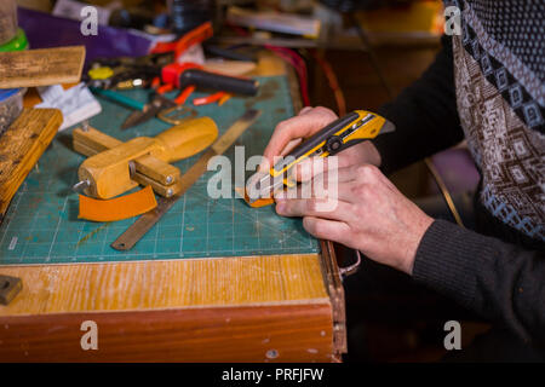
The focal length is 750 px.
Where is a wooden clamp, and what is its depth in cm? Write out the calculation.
Position in the image: (139, 157)
Edges: (78, 172), (217, 136)
Size in the image = √((217 − 78)² + (172 − 136)²) = 144 px
Actual size ≈ 16.5 cm
Distance from the camera = focal length × actual size / size in the image = 750 × 16.5 / 144 = 85.9 cm
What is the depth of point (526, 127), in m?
0.76
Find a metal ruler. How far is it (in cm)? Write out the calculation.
Position in the image: (184, 183)
Edges: (118, 249), (257, 110)
Size in the image = √((257 − 118)² + (249 − 110)²) = 197 px
Actual size ≈ 22.3 cm
Distance from the camera = focal length × actual size / size in the image = 750 × 22.3 / 197 = 84.9 cm
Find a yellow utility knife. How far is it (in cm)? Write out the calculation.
Position in the image: (319, 149)
Edges: (246, 192), (378, 115)
Size in the image = √((378 − 246)² + (192 − 115)²) = 153 px
Actual size ≈ 17.3 cm
Distance from the camera = focal length × actual size / size in the image = 750 × 17.3 / 153 = 84.8 cm
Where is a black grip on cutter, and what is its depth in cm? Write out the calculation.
Position in the image: (317, 139)
Edges: (275, 168), (356, 113)
Size in the image = √((356 − 275)² + (168 − 113)²) = 98 px
Actual size ≈ 11.0 cm
Distance from the camera = focal length × actual size / size in the image = 750 × 11.0 / 98 = 84.2 cm
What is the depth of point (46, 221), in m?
0.82
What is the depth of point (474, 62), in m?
0.83
